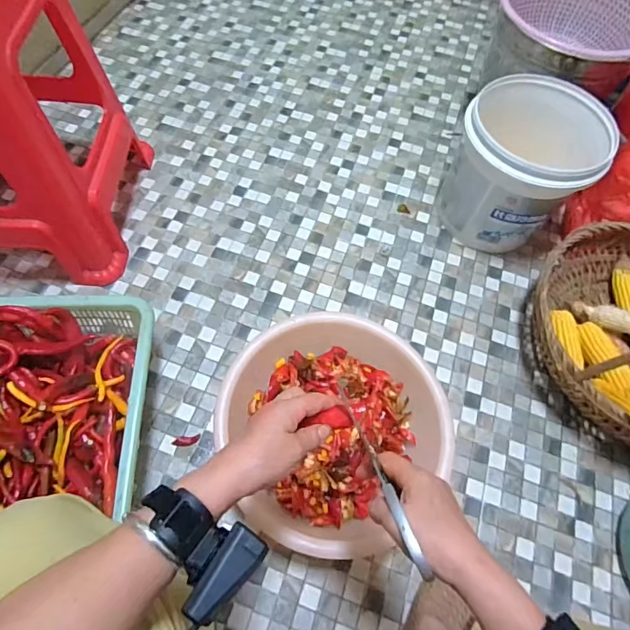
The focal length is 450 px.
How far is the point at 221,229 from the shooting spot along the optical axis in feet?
3.12

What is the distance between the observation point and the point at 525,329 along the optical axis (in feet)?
2.95

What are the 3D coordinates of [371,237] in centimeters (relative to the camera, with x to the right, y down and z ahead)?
(12.1, -17.2, 97.6)

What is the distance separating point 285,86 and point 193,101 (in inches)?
9.79

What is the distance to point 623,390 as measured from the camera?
80.2cm

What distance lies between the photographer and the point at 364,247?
3.157 ft

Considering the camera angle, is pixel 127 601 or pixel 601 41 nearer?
pixel 127 601

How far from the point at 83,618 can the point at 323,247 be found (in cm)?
76.4

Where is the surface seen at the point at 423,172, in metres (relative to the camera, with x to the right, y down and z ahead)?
(0.259, -0.343, 1.071)

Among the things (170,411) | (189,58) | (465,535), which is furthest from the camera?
(189,58)

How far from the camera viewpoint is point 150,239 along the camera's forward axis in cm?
93.0

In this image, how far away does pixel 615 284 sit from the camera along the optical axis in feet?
2.99

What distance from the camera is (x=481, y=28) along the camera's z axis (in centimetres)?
132.1

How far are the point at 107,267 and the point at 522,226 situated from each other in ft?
2.72

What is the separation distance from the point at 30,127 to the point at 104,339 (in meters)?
0.35

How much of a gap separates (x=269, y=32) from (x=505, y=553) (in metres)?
1.37

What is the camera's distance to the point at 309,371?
0.79 m

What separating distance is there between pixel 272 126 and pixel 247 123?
0.214ft

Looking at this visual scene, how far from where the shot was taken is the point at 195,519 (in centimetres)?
33.8

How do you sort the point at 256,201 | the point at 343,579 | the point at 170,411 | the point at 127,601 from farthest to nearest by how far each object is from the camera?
the point at 256,201
the point at 170,411
the point at 343,579
the point at 127,601

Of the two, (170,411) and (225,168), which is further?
(225,168)

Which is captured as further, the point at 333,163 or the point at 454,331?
the point at 333,163

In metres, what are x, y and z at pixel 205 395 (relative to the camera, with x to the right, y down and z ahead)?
(-0.198, 0.143, 0.796)
